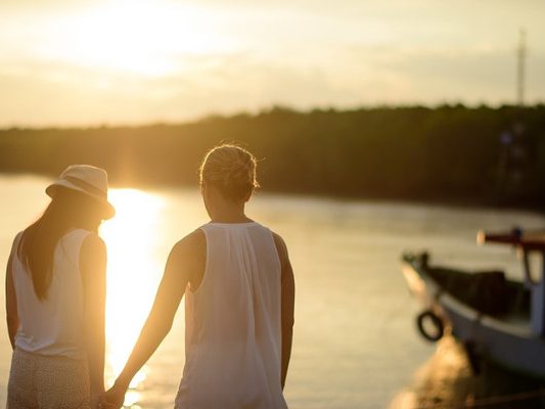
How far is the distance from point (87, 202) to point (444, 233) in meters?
75.1

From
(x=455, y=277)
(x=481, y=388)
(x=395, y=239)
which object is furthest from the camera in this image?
(x=395, y=239)

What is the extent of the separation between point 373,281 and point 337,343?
16.3 metres

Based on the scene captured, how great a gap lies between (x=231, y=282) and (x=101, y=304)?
926mm

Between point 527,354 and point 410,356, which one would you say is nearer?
point 527,354

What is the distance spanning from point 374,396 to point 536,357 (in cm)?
494

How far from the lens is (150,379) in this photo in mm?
23705

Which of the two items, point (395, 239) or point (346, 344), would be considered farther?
point (395, 239)

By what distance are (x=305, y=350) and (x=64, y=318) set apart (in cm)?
2377

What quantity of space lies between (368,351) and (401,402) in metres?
6.15

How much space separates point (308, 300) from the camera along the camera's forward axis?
1530 inches

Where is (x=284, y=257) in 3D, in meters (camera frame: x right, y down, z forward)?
(0.06, 0.24, 4.48)

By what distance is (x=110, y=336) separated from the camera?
3177 centimetres

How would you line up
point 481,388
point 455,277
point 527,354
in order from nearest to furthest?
point 527,354, point 481,388, point 455,277

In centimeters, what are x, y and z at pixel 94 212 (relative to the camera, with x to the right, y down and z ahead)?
(-92, 4, 504)

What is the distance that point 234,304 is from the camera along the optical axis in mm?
4302

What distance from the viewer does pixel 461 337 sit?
23.5 metres

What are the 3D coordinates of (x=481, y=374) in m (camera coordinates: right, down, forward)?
(4.97, 4.06, 23.70)

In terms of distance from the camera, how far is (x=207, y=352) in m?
4.29

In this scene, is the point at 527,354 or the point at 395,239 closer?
the point at 527,354

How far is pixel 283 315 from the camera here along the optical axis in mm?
4548

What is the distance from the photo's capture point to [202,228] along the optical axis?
4250 mm

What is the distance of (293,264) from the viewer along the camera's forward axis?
173ft
